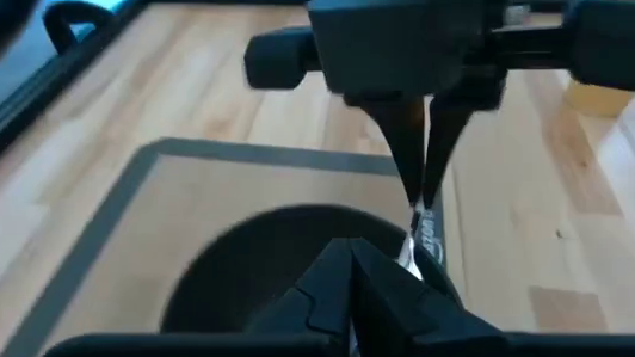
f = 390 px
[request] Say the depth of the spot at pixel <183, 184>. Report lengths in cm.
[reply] 35.5 cm
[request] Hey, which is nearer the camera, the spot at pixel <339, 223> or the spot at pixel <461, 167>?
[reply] The spot at pixel <339, 223>
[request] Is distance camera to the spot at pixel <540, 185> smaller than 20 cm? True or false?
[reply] False
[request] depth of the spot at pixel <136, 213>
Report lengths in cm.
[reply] 33.5 cm
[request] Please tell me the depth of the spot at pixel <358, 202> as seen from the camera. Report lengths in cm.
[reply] 33.4 cm
